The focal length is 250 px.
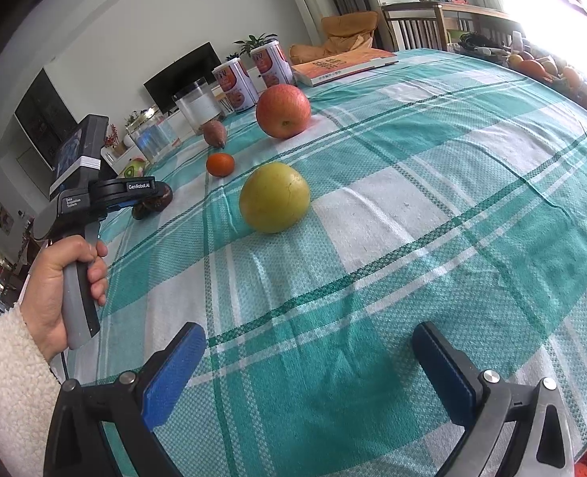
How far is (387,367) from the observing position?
0.098 m

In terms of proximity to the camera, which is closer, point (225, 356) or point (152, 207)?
point (225, 356)

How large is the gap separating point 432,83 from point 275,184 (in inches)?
12.63

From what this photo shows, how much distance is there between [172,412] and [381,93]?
42.2cm

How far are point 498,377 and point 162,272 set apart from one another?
257mm

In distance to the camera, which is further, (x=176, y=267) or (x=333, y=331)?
(x=176, y=267)

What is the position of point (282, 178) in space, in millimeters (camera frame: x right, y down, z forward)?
(-8, -40, 159)

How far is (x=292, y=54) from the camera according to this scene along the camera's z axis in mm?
1570

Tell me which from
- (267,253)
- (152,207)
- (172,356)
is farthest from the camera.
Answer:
(152,207)

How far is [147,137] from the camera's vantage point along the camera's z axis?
44.3 centimetres

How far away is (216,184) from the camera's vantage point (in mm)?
283

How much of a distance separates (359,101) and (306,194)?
219mm

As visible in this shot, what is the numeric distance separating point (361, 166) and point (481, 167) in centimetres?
10.4

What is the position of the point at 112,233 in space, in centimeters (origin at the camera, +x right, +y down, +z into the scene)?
(-33.7, -1.6, 36.7)

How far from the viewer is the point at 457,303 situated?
0.102 meters

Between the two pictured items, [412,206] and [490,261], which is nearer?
[490,261]

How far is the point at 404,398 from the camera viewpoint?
0.280 ft

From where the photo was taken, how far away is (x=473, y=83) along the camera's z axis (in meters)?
0.247

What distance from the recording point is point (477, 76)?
10.35 inches

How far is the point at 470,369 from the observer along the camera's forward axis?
0.057 meters

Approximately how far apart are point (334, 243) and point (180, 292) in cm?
13.2

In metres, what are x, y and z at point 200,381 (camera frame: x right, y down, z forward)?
(-0.061, 0.089, 0.129)

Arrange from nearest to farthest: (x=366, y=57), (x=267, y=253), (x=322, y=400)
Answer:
1. (x=322, y=400)
2. (x=267, y=253)
3. (x=366, y=57)
